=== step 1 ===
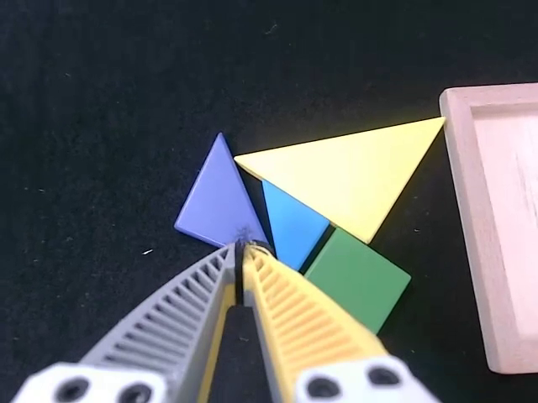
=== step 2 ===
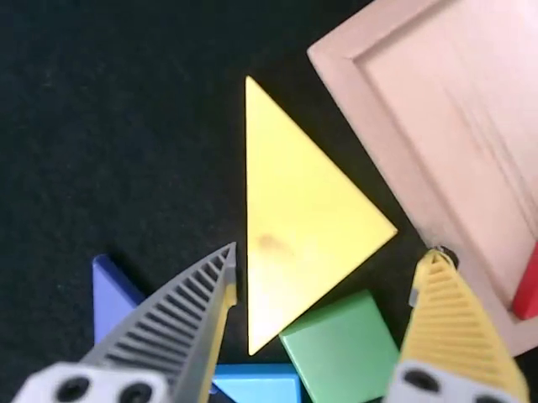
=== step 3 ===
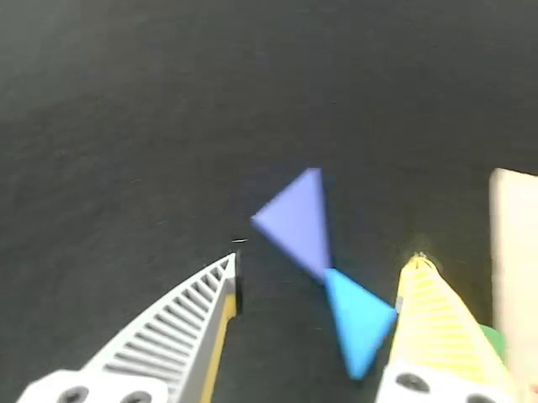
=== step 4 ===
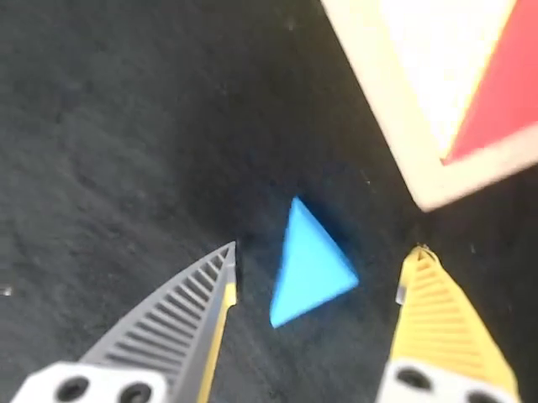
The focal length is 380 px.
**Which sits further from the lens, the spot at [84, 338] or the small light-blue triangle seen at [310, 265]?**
the spot at [84, 338]

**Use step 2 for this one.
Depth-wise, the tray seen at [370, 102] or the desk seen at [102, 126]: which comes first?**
the tray

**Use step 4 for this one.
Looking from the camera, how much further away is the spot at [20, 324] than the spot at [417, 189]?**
1.5 in

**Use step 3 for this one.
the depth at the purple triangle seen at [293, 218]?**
7.8 in

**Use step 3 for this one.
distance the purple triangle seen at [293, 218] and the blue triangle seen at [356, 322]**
2.3 in

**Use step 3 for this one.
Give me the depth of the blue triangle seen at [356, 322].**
6.7 in

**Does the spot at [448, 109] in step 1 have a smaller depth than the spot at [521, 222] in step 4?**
nope

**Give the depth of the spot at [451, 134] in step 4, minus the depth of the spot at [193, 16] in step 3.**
-7.4 in

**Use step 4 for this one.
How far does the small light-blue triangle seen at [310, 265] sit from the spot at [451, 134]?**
2.1 in

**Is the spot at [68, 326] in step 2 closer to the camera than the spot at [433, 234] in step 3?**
yep

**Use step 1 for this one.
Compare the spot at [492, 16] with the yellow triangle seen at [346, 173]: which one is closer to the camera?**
the yellow triangle seen at [346, 173]

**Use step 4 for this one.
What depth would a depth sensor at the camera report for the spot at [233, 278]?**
4.5 in

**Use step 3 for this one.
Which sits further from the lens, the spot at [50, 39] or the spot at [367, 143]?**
the spot at [50, 39]

